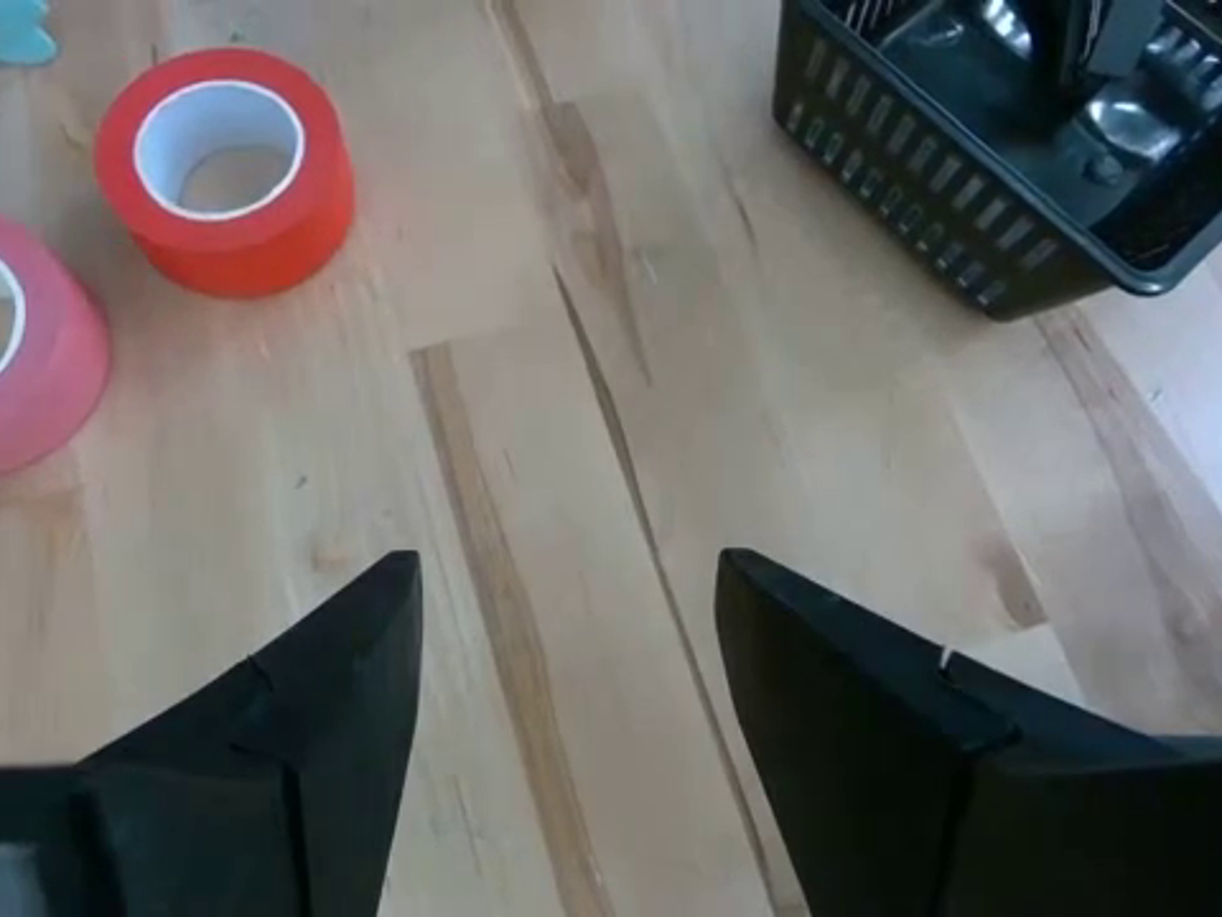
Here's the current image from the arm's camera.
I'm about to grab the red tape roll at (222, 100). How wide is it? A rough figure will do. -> I'd say 0.06 m.
